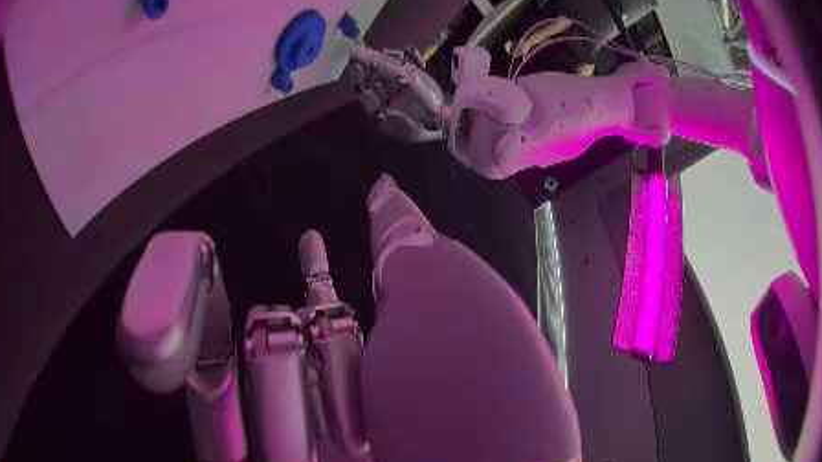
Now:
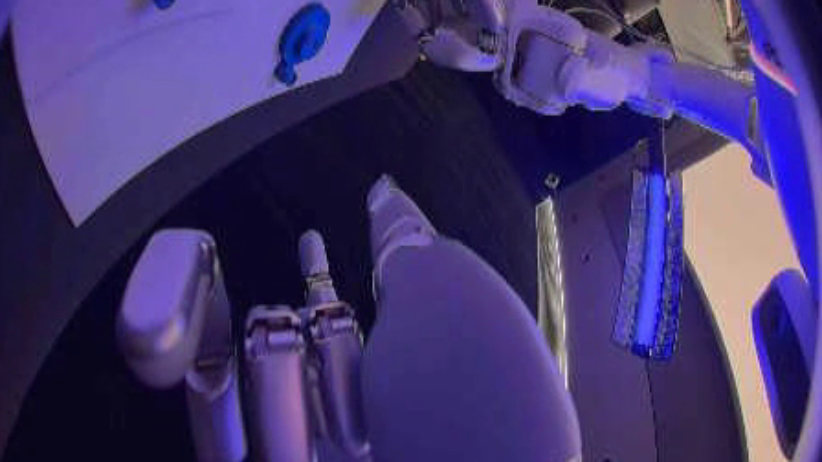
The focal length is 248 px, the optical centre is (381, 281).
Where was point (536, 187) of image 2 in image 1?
[535, 190]
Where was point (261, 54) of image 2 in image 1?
[256, 62]
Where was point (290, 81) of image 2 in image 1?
[287, 88]
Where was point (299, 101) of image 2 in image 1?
[297, 107]
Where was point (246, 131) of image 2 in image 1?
[244, 137]
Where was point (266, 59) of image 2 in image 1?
[262, 67]
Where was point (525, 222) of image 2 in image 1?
[524, 224]
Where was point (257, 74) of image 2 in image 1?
[253, 82]
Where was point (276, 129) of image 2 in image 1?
[273, 135]
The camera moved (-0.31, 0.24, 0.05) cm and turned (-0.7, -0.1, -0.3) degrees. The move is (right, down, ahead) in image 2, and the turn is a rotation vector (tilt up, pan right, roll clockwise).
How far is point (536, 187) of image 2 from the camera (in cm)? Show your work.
Same point in image 1: (535, 190)
Lens distortion: too large to triangulate
Depth ≈ 225.0 cm
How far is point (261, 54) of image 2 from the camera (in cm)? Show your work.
Same point in image 1: (256, 62)
Lens distortion: too large to triangulate
Depth ≈ 18.4 cm
